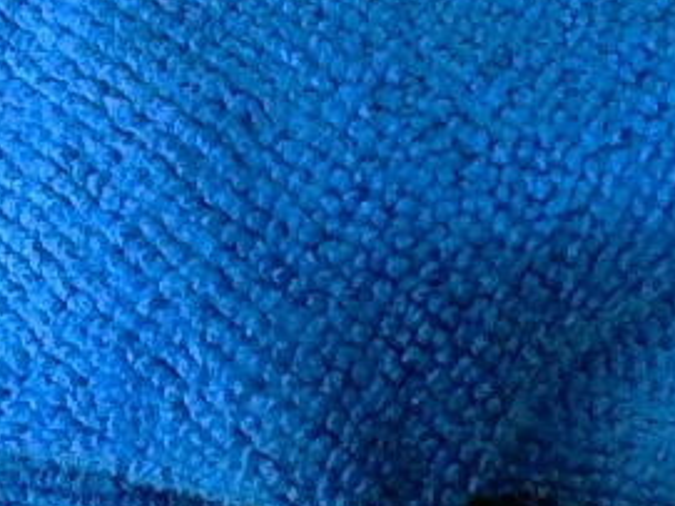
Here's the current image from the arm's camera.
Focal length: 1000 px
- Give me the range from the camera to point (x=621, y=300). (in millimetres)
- About 83 mm
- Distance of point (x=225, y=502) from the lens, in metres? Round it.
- About 0.08 m
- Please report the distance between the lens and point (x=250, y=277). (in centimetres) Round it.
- About 8 cm
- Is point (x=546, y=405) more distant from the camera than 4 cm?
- Yep
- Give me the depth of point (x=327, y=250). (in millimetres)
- About 79 mm
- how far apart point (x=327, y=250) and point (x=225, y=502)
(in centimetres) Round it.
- About 2 cm
